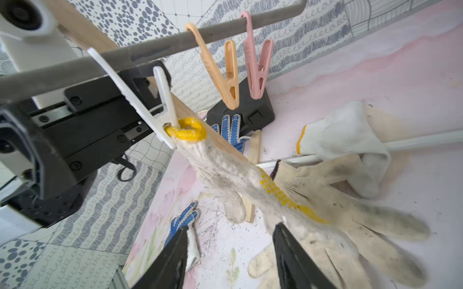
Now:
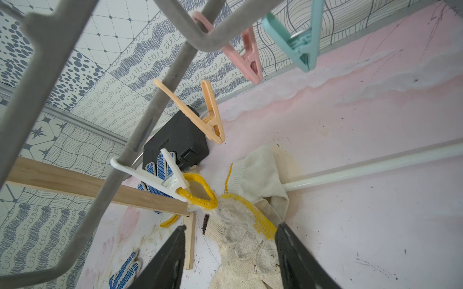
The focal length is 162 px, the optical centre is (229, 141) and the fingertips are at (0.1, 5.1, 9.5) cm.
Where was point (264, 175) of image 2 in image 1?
[354, 131]
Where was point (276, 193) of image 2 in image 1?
[373, 150]
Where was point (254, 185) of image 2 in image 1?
[340, 142]
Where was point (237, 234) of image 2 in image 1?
[312, 192]
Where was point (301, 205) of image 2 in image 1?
[408, 168]
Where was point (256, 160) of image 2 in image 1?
[344, 115]
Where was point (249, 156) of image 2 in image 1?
[331, 114]
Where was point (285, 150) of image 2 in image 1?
[382, 110]
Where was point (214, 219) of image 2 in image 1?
[282, 176]
